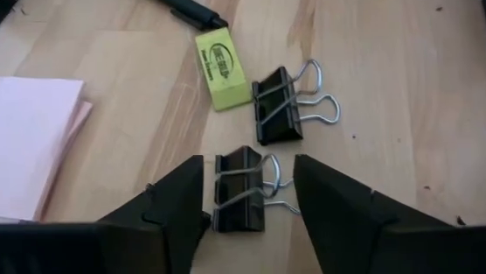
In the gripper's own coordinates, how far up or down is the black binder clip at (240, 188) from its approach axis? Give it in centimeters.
About 1.4 cm down.

